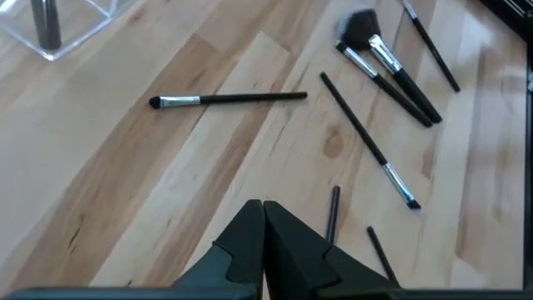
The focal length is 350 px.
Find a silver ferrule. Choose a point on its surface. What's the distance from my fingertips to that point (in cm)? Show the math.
Where the fingertips would meet: at (267, 220), depth ≈ 11.0 cm
Silver ferrule: at (385, 55), depth ≈ 36.2 cm
Ahead = object depth − fingertip depth = 36.2 − 11.0 = 25.2 cm
Right of the fingertips ≈ 14.9 cm
Down from the fingertips ≈ -12.9 cm
Distance = √(ahead² + right² + down²) = √(25.2² + 14.9² + (-12.9)²) = 32.0 cm
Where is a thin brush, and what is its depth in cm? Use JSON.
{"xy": [406, 3], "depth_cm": 42.8}
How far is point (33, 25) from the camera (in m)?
0.230
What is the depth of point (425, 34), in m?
0.418
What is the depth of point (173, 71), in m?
0.263
